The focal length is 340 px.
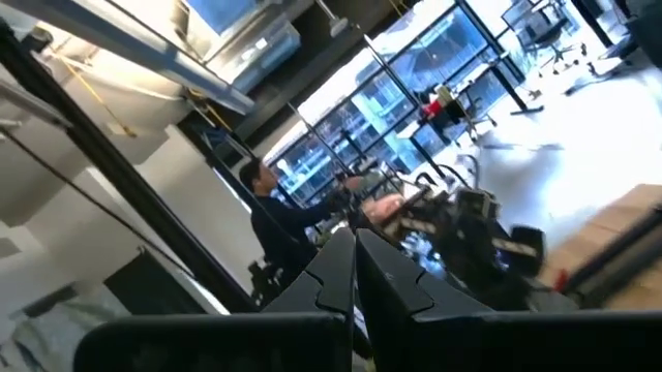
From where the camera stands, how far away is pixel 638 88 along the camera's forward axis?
2756 mm

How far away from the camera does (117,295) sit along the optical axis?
111.96 inches

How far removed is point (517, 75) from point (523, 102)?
13.50 inches

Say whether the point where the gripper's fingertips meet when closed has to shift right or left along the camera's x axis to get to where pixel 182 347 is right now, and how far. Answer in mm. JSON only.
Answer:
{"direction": "left", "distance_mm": 26}

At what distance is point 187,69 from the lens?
259.7cm

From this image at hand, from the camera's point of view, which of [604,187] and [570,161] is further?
[570,161]

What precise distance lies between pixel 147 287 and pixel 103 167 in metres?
2.952

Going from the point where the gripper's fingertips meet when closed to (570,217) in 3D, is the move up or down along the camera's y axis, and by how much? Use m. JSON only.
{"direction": "down", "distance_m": 0.173}

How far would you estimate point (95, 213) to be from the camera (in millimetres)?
3261

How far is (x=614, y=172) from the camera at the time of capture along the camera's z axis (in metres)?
2.148

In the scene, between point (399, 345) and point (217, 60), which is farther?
point (217, 60)

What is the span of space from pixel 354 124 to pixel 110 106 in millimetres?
2550

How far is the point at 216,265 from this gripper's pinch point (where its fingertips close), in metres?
0.532

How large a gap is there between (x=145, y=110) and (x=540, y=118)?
421.5cm

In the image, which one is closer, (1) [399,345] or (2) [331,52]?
(1) [399,345]

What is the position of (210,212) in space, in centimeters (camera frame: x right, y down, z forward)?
(-134.0, 28.1, 374.8)

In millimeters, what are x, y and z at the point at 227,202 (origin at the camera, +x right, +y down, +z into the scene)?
(-1156, 166, 3754)

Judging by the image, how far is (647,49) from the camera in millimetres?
2702

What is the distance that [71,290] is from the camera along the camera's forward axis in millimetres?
3011

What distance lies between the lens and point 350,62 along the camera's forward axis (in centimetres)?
417.5

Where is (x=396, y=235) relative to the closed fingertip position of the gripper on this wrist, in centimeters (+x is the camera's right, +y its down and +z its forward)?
(8.7, 5.2, 38.8)

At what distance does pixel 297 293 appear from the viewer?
0.064m

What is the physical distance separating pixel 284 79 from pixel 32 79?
3923mm

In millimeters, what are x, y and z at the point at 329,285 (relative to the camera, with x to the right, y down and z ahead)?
(0, 20, 67)

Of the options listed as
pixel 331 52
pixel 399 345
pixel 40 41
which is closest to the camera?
pixel 399 345

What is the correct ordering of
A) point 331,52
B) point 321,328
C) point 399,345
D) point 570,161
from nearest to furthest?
point 321,328 < point 399,345 < point 570,161 < point 331,52

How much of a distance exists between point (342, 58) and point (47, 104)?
4008 millimetres
